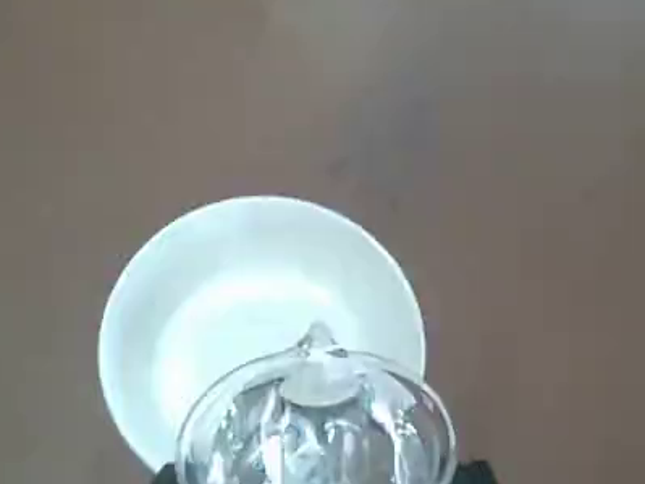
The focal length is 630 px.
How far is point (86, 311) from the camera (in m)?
0.267
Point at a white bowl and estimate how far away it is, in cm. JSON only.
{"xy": [230, 284], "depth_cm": 26.2}
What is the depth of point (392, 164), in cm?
32.3
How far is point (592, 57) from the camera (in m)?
0.377
